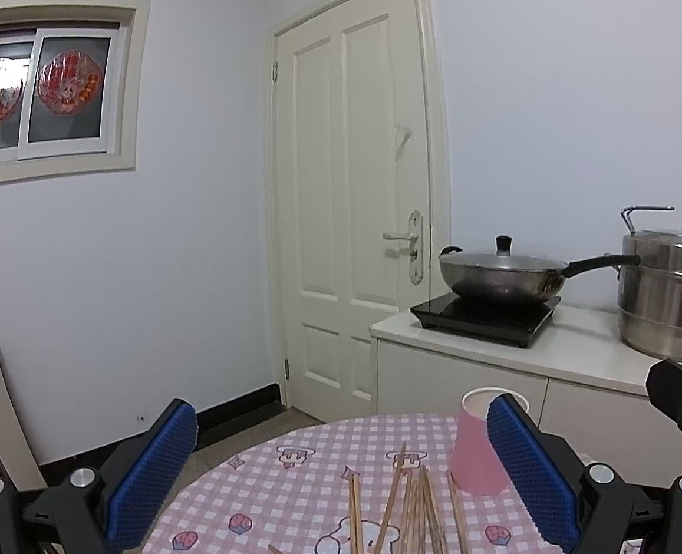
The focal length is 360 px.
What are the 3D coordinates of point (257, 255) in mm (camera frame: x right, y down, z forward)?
(-417, -110, 1793)

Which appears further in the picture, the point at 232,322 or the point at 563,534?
the point at 232,322

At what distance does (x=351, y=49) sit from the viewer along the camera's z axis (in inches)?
51.45

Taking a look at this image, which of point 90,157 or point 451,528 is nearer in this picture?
point 451,528

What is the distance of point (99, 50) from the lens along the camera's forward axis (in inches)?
44.84

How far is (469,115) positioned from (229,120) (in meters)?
1.12

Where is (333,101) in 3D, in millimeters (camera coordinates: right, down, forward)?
(-30, -738, 1413)

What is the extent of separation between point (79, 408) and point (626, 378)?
1.77 metres

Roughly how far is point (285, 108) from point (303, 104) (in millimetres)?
128

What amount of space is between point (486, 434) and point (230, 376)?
1597 millimetres

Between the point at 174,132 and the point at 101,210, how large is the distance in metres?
0.47

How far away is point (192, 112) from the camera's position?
145.9 centimetres

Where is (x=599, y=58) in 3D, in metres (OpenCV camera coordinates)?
(0.733, -0.641, 0.705)

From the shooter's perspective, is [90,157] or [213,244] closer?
[90,157]

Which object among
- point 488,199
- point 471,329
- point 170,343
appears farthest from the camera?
point 170,343

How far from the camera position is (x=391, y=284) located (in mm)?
1351

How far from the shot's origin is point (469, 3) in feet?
3.05

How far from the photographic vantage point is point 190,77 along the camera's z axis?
1.42 metres

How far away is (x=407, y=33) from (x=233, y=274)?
4.292 feet

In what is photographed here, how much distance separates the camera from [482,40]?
3.089 ft

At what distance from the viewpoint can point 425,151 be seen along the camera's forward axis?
1164 millimetres

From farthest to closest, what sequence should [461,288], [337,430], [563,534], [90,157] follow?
[90,157] > [461,288] > [337,430] > [563,534]

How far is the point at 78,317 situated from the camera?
1.18 m
